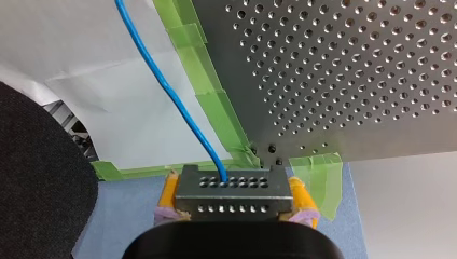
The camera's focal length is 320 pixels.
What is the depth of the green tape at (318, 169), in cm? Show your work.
Real size ≈ 8.0 cm
Edges: (315, 155), (321, 213)
Size in the image = √((321 - 315)² + (213 - 155)²) = 58 px
Depth = focal length × real size / size in the image = 320 × 8.0 / 58 = 44.1 cm
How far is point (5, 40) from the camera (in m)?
0.466
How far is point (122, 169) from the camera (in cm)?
61.5
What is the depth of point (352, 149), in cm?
43.3
